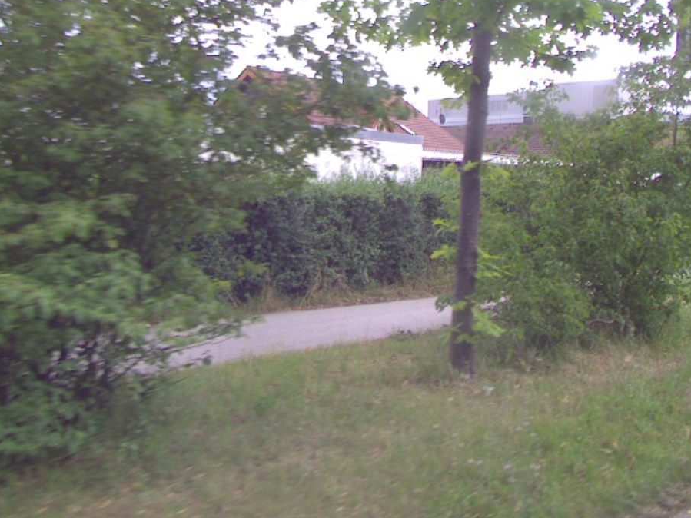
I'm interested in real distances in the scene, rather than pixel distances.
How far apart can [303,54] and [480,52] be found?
2589mm

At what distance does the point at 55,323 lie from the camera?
894cm

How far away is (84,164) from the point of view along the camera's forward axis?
12.2ft

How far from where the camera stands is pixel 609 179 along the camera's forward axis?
785cm

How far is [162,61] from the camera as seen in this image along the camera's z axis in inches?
146

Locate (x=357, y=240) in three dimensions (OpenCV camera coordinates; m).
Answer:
(0.18, -0.31, 12.68)

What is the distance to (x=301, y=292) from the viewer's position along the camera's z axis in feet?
40.0

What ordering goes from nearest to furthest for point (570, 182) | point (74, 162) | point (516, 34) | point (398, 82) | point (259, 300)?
point (74, 162) → point (398, 82) → point (516, 34) → point (570, 182) → point (259, 300)

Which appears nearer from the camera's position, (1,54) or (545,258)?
(1,54)

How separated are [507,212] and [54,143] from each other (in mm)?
5350

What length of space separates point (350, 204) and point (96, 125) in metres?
9.07

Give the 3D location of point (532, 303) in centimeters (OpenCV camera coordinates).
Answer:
(158, 36, 666)

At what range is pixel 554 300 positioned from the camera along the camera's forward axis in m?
6.63

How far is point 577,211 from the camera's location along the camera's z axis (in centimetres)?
829

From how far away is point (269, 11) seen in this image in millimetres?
4141

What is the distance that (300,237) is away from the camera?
11540 millimetres

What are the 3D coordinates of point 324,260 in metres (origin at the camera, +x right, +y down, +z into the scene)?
(-0.34, 0.01, 12.06)

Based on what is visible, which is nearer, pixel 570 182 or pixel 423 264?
pixel 570 182

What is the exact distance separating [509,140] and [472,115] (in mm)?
2424

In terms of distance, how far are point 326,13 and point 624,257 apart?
4809 millimetres

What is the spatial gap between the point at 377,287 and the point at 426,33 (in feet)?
23.8

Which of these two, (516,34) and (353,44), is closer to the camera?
(353,44)

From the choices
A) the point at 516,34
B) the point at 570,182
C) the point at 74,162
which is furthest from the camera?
the point at 570,182
